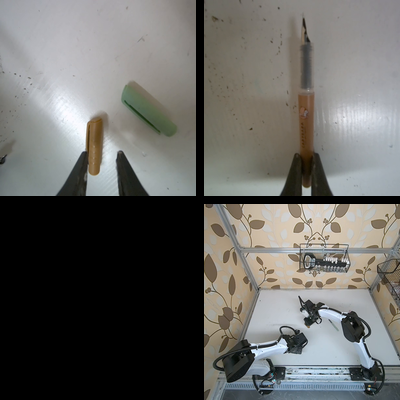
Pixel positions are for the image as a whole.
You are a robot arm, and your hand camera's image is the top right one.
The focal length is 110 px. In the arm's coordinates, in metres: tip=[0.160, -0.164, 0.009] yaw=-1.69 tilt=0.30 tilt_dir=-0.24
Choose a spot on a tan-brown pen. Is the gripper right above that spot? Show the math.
Tan-brown pen: at (306, 118)
Going straight down, the gripper lands at: (306, 160)
Gap right in the image ≈ -0.001 m
Gap up in the image ≈ 0.038 m
Image right, in the arm's axes = (cos(yaw), sin(yaw)) = (cos(-1.69), sin(-1.69)) = (-0.119, -0.993)
Image up, in the arm's axes = (-sin(yaw), cos(yaw)) = (0.993, -0.119)
Move = gap right · image right + gap up · image up = -0.001 · (-0.119, -0.993) + 0.038 · (0.993, -0.119) = (0.038, -0.004) m
Goal = tip + move = (0.160, -0.164) + (0.038, -0.004) = (0.198, -0.168) m
Distance to move = √(0.038² + (-0.004)²) = 0.038 m
Lined up (within 0.02 m)? 0.038 ≥ 0.02, so no
